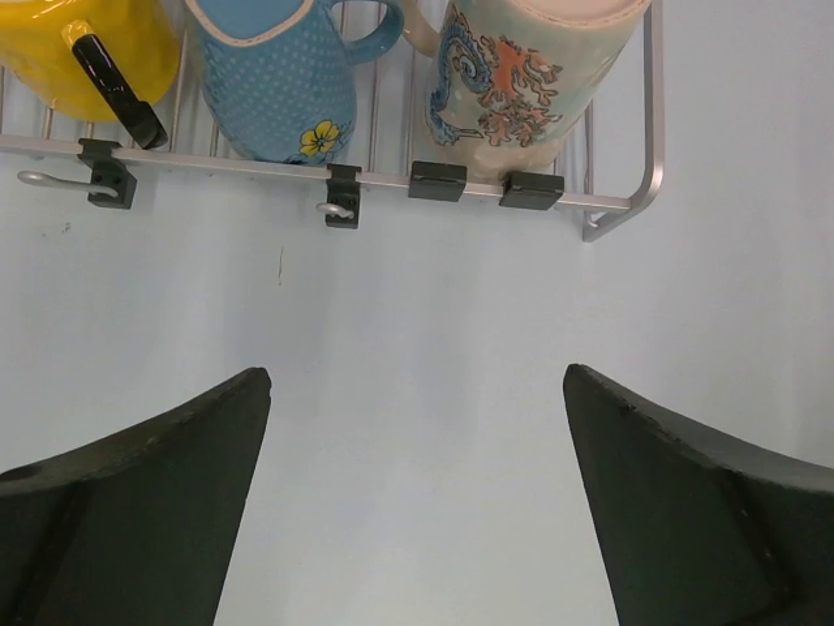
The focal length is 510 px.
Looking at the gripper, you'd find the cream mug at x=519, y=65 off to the right in this shot.
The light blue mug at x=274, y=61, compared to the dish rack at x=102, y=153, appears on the right side in the image.
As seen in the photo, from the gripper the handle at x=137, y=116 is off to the left.
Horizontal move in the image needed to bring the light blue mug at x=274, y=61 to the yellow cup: left.
